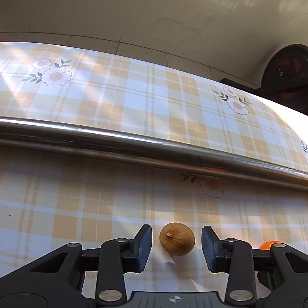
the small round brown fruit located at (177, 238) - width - 1.1in
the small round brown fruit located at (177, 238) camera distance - 6.6in
